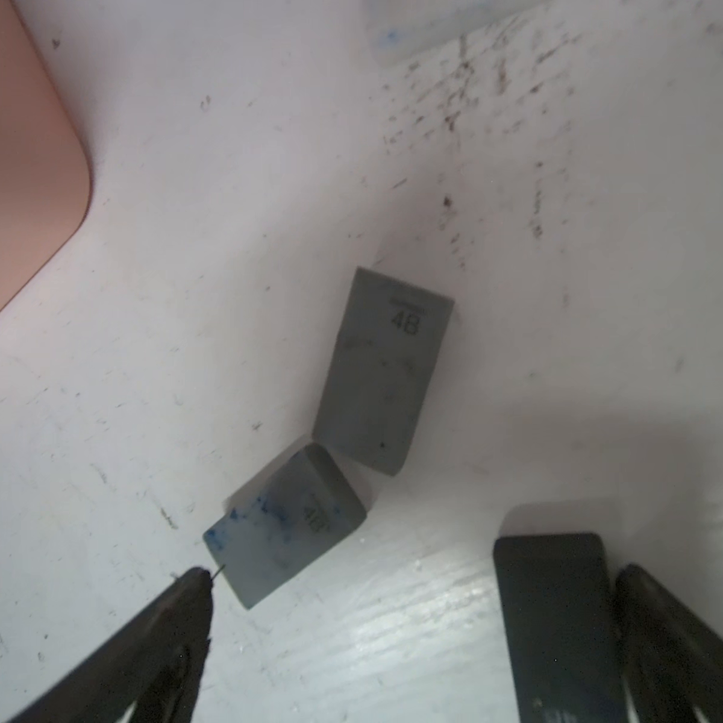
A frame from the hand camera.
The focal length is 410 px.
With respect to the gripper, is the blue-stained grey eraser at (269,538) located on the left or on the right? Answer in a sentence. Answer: I'm going with left.
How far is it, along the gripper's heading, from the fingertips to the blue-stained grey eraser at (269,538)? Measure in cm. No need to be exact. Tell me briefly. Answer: 2 centimetres more.
